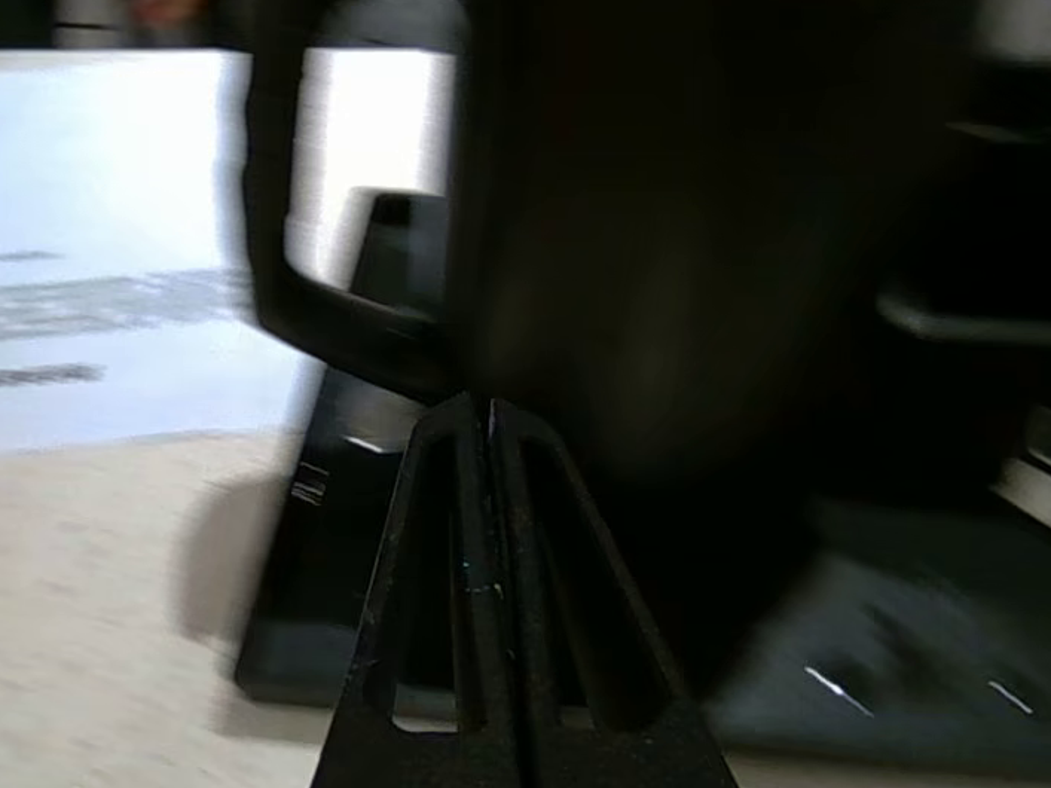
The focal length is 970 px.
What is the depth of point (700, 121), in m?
0.20
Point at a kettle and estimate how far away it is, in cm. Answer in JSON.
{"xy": [712, 95], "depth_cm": 19.1}
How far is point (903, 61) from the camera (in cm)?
18.7
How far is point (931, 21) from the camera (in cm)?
18.1
